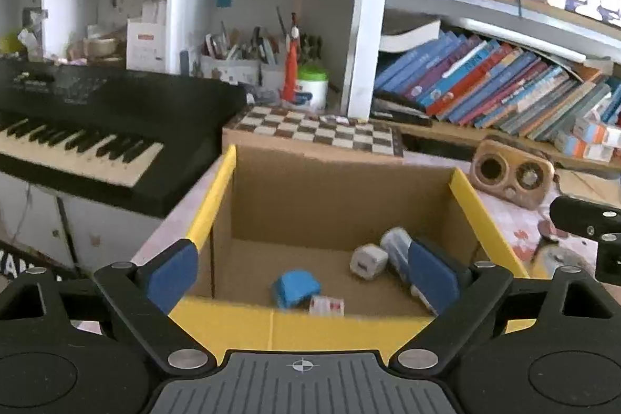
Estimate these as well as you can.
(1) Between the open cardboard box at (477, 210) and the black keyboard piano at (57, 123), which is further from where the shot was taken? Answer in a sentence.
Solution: Comparing how far the black keyboard piano at (57, 123) and the open cardboard box at (477, 210) are from the camera, the farther is the black keyboard piano.
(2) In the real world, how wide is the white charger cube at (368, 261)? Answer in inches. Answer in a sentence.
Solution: The breadth of the white charger cube at (368, 261) is about 1.5 in.
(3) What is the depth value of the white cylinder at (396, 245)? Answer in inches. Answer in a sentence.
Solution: Relative to the camera, the white cylinder at (396, 245) sits at a depth of 15.2 in.
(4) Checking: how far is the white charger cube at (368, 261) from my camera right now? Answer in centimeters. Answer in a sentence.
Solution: The camera is separated from the white charger cube at (368, 261) by 37.4 cm.
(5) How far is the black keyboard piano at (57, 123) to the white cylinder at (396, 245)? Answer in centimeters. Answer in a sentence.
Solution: The distance of the black keyboard piano at (57, 123) from the white cylinder at (396, 245) is about 60.1 cm.
